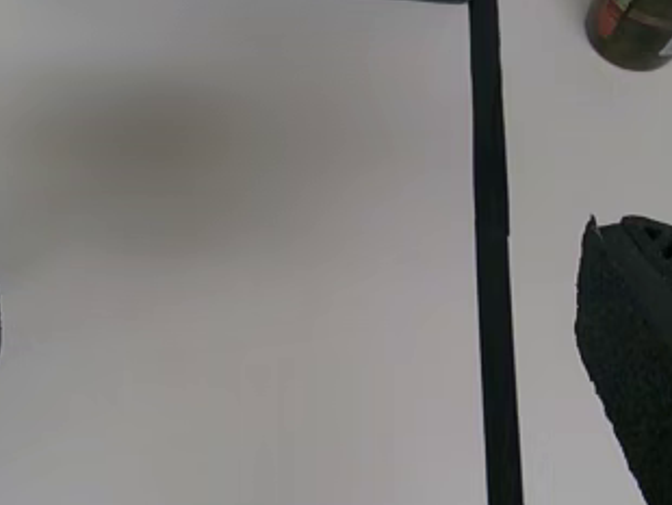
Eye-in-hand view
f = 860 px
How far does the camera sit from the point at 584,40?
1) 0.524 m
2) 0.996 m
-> 1)
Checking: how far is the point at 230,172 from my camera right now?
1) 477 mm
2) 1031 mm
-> 1)
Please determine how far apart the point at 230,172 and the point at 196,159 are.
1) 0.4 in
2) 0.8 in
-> 2)
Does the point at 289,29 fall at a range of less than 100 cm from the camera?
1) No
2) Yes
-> 2)
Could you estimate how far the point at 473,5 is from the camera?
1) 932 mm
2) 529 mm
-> 2)
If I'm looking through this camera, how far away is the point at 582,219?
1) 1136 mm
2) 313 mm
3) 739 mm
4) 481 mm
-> 4)
